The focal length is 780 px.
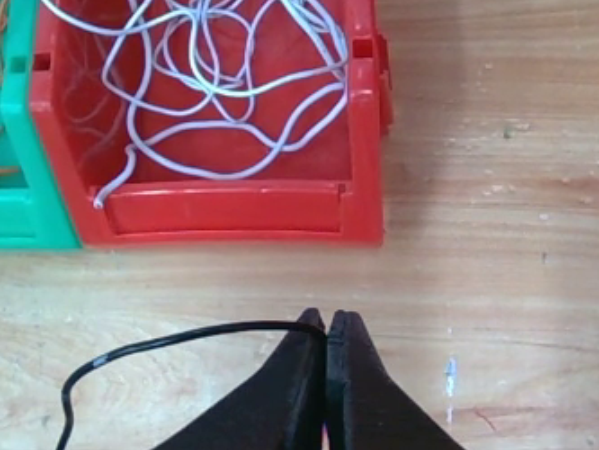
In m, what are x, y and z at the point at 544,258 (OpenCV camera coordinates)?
(0.100, 0.014, 0.306)

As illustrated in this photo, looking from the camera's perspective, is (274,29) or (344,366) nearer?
(344,366)

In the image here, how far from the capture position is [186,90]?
0.340 m

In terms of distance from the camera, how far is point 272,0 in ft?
1.104

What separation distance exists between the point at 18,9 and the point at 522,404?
0.237 m

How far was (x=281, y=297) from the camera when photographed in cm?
32.4

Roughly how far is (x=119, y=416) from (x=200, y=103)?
0.439 ft

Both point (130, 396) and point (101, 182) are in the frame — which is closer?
point (101, 182)

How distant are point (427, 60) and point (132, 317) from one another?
0.552 feet

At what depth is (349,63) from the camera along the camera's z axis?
0.257m

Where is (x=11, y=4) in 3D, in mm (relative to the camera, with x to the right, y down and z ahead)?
(-102, -78, 284)

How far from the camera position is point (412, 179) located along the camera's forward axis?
0.324 meters

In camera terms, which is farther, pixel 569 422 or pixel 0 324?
pixel 0 324

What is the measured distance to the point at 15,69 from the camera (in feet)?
0.925

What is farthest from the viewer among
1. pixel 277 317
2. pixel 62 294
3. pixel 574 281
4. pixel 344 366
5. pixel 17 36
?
pixel 62 294

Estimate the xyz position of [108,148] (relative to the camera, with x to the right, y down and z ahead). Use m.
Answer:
(-0.073, -0.030, 0.308)

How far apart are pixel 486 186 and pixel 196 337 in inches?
5.36

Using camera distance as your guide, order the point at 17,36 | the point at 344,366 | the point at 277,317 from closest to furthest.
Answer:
the point at 344,366, the point at 17,36, the point at 277,317

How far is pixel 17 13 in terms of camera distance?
11.14 inches

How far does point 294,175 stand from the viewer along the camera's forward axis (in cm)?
32.4

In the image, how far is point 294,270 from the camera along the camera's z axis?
0.326m

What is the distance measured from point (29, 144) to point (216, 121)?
8.2 cm
